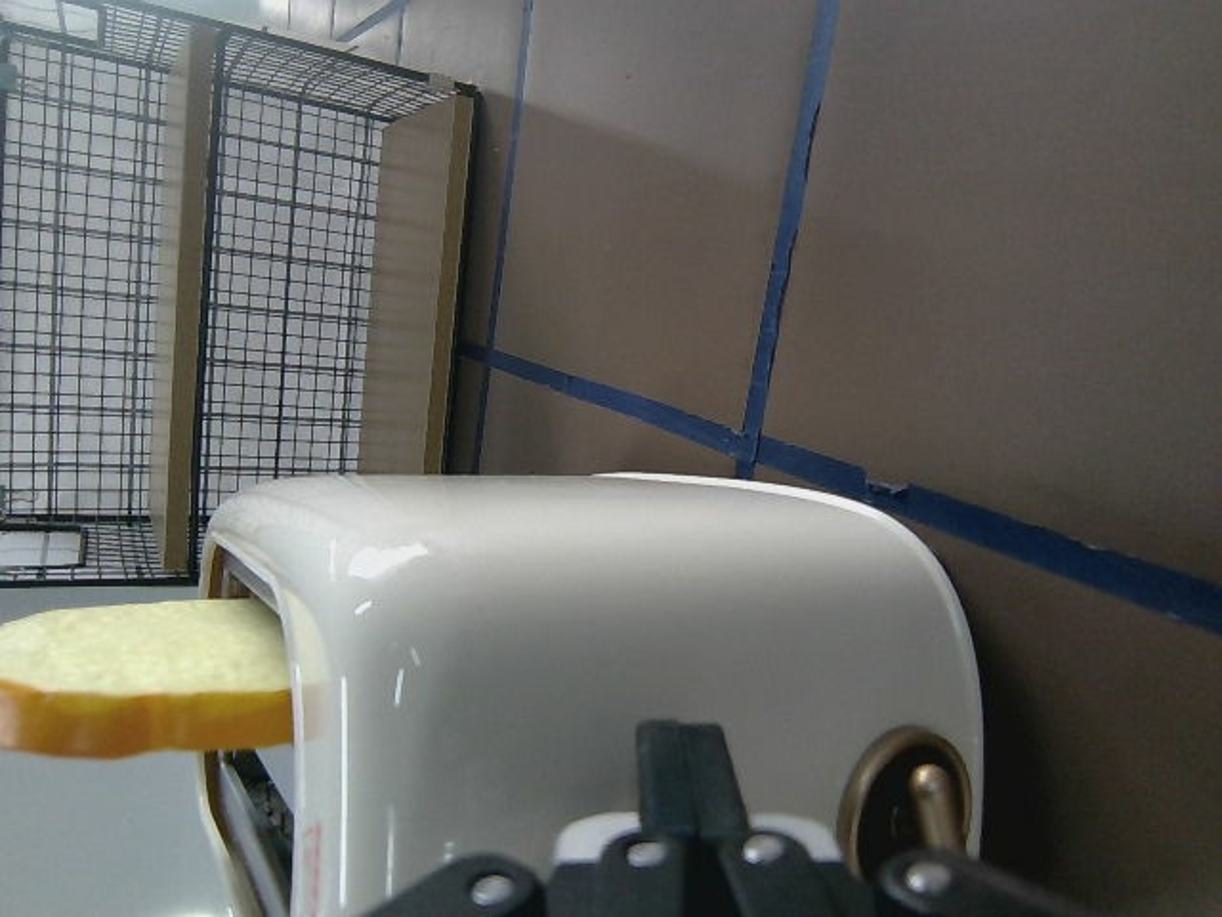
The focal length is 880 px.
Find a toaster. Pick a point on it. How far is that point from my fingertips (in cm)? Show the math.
Where the fingertips would meet: pixel (681, 784), depth ~ 16.0 cm
Toaster: pixel (485, 629), depth ~ 16.2 cm
Forward = object depth - fingertip depth = 16.2 - 16.0 = 0.2 cm
Right of the fingertips ~ -3.6 cm
Down from the fingertips ~ -2.8 cm
Straight-line distance = sqrt(forward**2 + right**2 + down**2) = sqrt(0.2**2 + (-3.6)**2 + (-2.8)**2) = 4.6 cm
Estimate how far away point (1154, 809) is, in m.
0.192
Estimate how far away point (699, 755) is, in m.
0.143
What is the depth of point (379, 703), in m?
0.155
